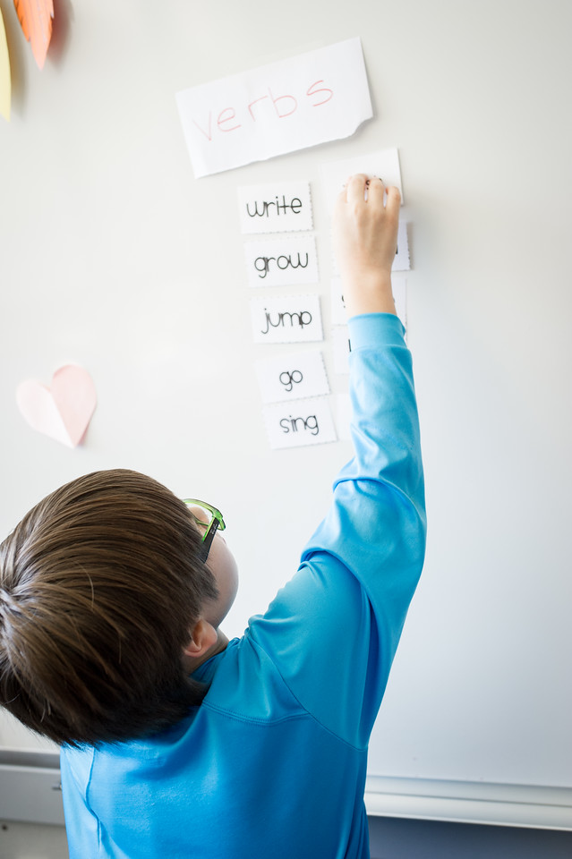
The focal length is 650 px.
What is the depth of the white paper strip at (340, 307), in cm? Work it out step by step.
Endpoints: (330, 301), (406, 301)
Real span: about 8.1 cm
Span in the image = 406 - 330 = 76 px
Distance from the camera = focal length * real span / span in the image = 650 * 8.1 / 76 = 69.3 cm
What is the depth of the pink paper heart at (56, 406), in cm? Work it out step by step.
Endpoints: (70, 364), (71, 448)
Real span: about 11.5 cm
Span in the image = sqrt((71 - 70)^2 + (448 - 364)^2) = 84 px
Distance from the camera = focal length * real span / span in the image = 650 * 11.5 / 84 = 89.0 cm
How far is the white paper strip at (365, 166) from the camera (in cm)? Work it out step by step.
Endpoints: (323, 186), (401, 175)
Real span: about 8.2 cm
Span in the image = sqrt((401 - 323)^2 + (186 - 175)^2) = 79 px
Distance from the camera = focal length * real span / span in the image = 650 * 8.2 / 79 = 67.5 cm
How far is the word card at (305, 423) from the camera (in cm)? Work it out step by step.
Endpoints: (265, 428), (333, 418)
Real span: about 8.2 cm
Span in the image = sqrt((333 - 265)^2 + (428 - 418)^2) = 69 px
Distance from the camera = focal length * real span / span in the image = 650 * 8.2 / 69 = 77.2 cm
